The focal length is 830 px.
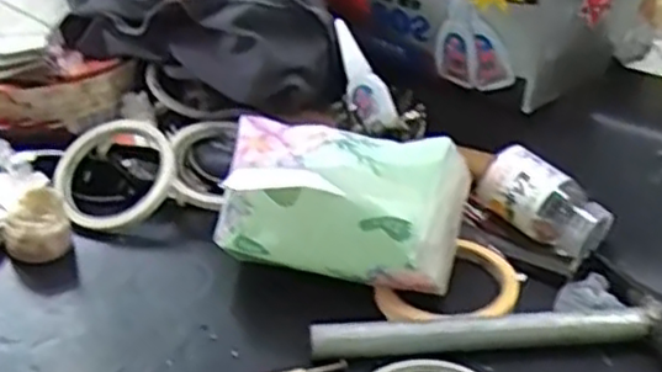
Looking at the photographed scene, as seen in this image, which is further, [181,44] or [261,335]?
[181,44]

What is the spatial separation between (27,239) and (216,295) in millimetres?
135

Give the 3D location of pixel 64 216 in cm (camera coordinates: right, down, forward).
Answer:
(-18.4, 2.1, 57.8)

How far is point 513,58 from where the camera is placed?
60.1cm

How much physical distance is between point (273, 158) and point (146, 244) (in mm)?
148

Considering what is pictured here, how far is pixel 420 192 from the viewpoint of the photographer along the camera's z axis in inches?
19.59

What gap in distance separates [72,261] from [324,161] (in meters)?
0.208

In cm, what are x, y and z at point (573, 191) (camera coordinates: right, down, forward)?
(16.6, 0.4, 56.8)

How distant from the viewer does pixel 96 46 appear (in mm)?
726

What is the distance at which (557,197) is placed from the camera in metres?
0.560

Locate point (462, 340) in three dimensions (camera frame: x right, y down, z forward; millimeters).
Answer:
(80, 94, 504)

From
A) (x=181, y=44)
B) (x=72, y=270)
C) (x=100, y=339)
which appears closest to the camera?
(x=100, y=339)

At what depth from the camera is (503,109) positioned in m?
0.617

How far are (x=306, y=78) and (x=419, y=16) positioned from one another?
9.7cm

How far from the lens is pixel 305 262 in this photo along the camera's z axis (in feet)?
1.729

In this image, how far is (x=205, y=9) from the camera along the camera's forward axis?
639 mm

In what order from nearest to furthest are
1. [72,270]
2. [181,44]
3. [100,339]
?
[100,339] < [72,270] < [181,44]

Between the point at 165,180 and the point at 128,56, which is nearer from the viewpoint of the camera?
the point at 165,180

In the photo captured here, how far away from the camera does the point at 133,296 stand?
0.544m

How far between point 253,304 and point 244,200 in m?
0.081

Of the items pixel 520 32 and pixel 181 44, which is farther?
pixel 181 44

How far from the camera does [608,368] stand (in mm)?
496

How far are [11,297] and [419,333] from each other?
27.0 centimetres
